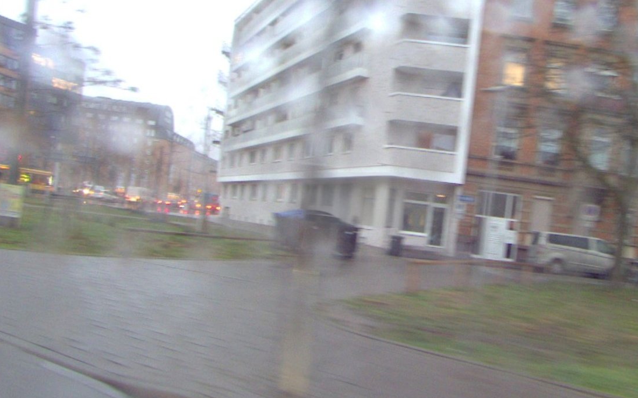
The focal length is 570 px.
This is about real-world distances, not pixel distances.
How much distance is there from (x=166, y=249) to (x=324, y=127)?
2287 centimetres

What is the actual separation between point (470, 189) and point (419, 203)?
314 cm

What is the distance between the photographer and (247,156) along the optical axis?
5768 centimetres

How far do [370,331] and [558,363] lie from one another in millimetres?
2440

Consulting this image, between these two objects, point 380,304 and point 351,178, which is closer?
point 380,304

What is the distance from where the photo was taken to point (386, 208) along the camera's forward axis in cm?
3188

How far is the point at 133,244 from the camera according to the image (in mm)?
16669

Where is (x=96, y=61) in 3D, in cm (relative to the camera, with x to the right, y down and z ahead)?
(-536, -321, 1554)

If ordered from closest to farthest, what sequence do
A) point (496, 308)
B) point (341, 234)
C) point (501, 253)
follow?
point (496, 308)
point (341, 234)
point (501, 253)

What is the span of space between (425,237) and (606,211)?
32.7 feet

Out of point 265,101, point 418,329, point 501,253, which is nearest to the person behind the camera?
point 418,329

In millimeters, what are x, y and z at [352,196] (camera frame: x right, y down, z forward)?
(2198, -122, 36636)

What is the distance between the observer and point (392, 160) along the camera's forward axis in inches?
1215

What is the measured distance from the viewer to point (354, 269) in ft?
57.7

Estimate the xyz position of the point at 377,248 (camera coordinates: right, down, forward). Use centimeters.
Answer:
(336, 265, 3213)

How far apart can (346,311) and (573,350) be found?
3393 mm

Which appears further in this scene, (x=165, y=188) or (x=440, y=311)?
(x=165, y=188)

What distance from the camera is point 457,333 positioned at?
8.01m

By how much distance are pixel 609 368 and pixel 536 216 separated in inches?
988

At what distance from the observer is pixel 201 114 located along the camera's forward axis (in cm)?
2313

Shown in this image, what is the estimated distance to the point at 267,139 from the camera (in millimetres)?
49909

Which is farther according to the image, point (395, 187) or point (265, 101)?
point (265, 101)

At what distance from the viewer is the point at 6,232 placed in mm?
17551
